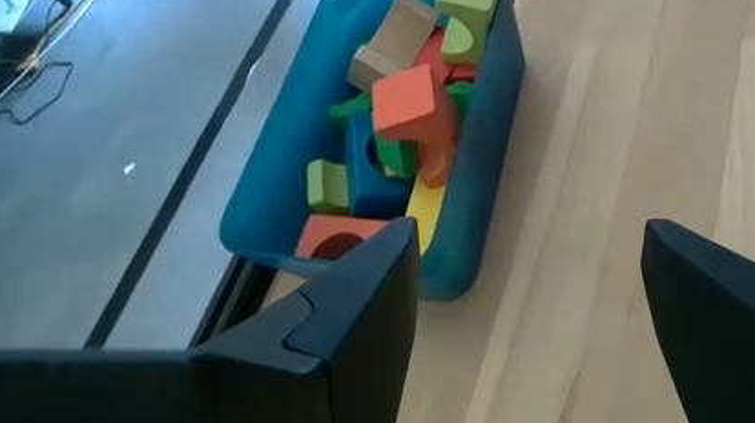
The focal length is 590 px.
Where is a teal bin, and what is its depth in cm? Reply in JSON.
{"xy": [265, 214], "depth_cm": 32.4}
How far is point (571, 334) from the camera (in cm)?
27.8
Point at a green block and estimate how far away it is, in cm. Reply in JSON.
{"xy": [325, 172], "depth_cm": 34.5}
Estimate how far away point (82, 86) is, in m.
2.312
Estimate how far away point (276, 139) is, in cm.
33.7
